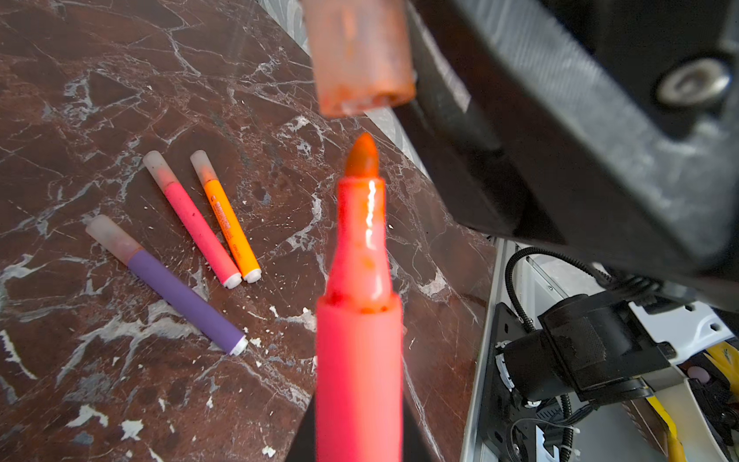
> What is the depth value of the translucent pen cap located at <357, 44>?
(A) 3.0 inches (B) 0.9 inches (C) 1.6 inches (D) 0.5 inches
C
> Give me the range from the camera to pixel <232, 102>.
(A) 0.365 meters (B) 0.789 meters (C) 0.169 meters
A
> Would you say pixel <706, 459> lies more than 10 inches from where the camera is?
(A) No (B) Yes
B
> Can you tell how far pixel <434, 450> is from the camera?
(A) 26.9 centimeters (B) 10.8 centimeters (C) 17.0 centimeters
A
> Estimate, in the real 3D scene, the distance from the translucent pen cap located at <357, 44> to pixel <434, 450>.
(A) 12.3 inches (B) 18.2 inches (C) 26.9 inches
A
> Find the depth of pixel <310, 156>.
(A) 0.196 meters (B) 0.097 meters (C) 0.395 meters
C
